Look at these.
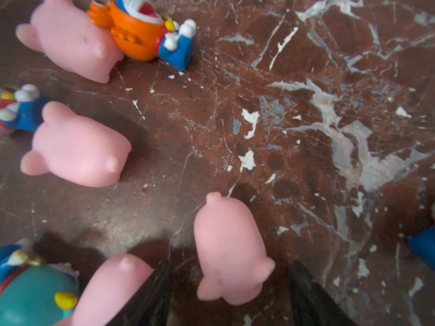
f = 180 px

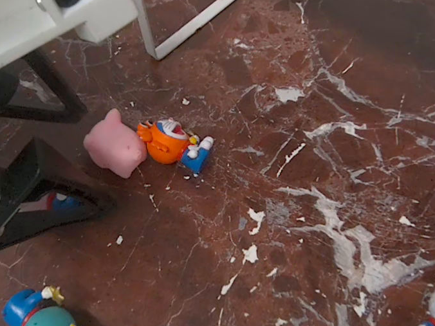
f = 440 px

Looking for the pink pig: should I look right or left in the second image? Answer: Left.
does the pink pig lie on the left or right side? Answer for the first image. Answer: Left.
